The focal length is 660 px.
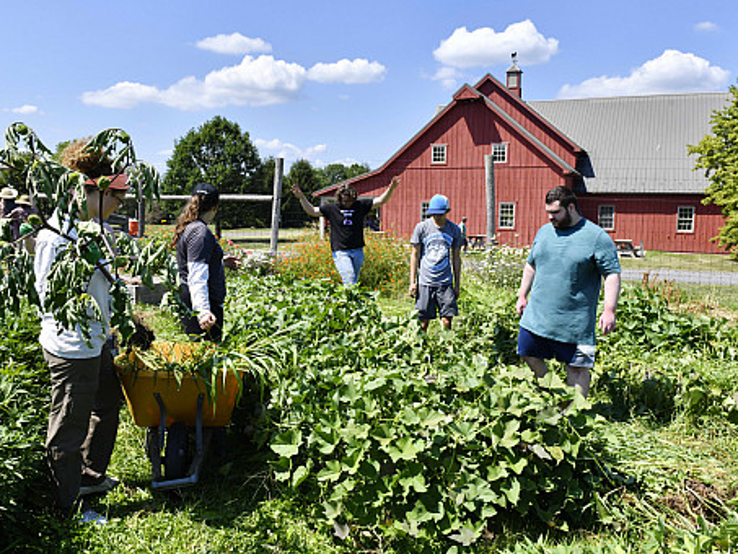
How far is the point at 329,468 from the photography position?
9.88 ft

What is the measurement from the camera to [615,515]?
308 centimetres

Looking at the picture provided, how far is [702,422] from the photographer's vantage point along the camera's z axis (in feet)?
14.9

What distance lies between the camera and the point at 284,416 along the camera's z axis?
3417 millimetres

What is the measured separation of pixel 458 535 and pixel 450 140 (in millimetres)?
27128

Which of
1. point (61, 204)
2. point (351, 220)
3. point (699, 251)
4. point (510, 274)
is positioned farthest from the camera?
point (699, 251)

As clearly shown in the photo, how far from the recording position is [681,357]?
5.54 meters

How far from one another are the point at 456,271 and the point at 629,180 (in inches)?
993

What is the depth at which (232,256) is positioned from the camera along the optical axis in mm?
10195

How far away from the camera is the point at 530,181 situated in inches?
1110

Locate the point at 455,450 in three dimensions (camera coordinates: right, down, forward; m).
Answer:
(0.38, 0.77, 2.95)

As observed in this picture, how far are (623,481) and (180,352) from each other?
226 cm

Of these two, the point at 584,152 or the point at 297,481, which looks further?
the point at 584,152

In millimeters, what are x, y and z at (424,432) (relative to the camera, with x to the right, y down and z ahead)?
(246, 696, 2964)

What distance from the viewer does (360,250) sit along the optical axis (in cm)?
695

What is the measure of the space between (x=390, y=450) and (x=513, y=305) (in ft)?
14.4

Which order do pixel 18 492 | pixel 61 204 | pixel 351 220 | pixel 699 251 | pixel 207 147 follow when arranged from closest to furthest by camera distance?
pixel 61 204, pixel 18 492, pixel 351 220, pixel 699 251, pixel 207 147

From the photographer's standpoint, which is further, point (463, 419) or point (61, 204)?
point (463, 419)

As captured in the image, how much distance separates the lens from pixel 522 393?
312cm

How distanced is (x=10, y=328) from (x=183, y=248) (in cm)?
117

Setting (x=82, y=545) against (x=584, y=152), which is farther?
(x=584, y=152)

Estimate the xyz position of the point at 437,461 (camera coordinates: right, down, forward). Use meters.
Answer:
(0.30, 0.82, 2.94)

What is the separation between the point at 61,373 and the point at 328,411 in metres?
1.26
